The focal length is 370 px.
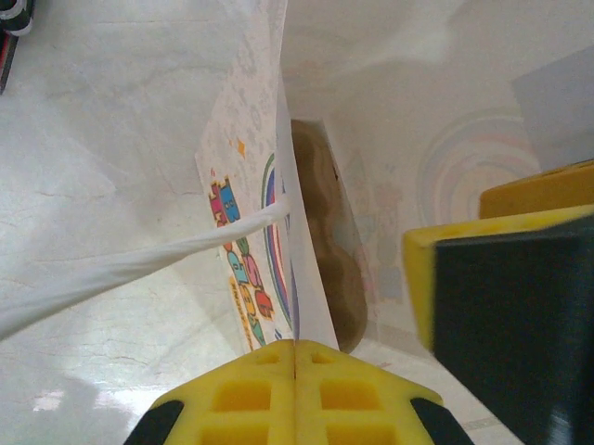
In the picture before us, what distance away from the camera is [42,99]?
0.292 metres

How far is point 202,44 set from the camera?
1.123 feet

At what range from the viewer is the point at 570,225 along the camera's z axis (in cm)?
7.2

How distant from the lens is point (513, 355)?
85 millimetres

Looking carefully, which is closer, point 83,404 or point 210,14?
point 83,404

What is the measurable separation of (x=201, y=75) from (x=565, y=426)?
1.148ft

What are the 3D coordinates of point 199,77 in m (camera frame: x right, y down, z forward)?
(-0.087, -0.137, 0.339)

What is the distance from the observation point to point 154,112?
0.322 meters

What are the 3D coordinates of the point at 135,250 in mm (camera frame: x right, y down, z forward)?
(-132, 23, 308)

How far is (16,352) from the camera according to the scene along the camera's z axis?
273mm

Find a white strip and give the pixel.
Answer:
[139, 269]

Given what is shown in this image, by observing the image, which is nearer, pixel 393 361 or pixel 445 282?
pixel 445 282

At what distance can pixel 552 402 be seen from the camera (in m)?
0.080

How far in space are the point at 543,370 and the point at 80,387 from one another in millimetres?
320

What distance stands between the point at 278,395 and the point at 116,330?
0.916 feet

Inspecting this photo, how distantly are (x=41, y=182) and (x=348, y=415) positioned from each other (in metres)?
0.316

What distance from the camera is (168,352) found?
31.1cm

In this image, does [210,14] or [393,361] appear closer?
[210,14]
